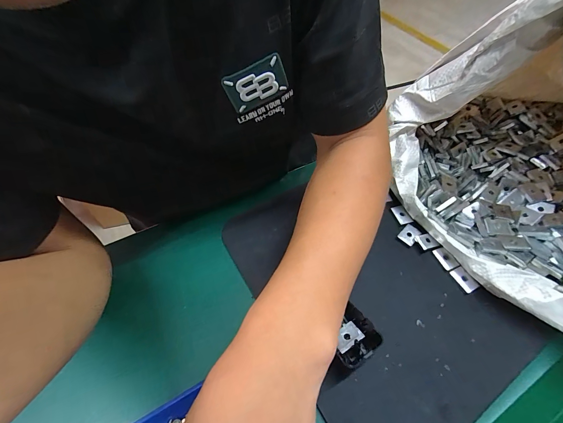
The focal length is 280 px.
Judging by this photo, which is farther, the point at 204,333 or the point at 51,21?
the point at 204,333

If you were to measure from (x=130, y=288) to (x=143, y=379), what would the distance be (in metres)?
0.092

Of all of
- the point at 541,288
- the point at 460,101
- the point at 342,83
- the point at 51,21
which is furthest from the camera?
the point at 460,101

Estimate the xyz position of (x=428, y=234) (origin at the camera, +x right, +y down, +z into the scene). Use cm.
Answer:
(18.2, 2.9, 34.7)

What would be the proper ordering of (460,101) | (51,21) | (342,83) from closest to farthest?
(51,21) < (342,83) < (460,101)

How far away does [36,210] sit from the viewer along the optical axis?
0.221 meters

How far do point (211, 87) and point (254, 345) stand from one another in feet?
0.567

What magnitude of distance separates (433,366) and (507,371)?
6.9cm

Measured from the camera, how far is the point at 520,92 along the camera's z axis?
0.446m

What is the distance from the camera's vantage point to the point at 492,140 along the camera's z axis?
41.8cm

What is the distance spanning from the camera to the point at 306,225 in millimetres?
213

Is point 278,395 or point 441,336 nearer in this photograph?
point 278,395

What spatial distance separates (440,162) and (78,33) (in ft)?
1.386

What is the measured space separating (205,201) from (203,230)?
38 millimetres

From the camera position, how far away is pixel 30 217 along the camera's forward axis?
217 millimetres

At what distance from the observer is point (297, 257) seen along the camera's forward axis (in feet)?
0.629

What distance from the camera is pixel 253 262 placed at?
0.334m

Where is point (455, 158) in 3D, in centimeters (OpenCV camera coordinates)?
(25.7, -7.8, 41.5)

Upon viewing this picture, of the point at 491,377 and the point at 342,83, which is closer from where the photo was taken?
the point at 342,83

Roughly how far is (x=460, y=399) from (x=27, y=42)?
0.408m

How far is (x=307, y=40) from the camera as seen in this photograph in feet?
0.645

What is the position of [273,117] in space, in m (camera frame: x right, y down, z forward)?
(-0.007, -0.080, 0.238)

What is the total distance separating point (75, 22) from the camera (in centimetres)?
14.9
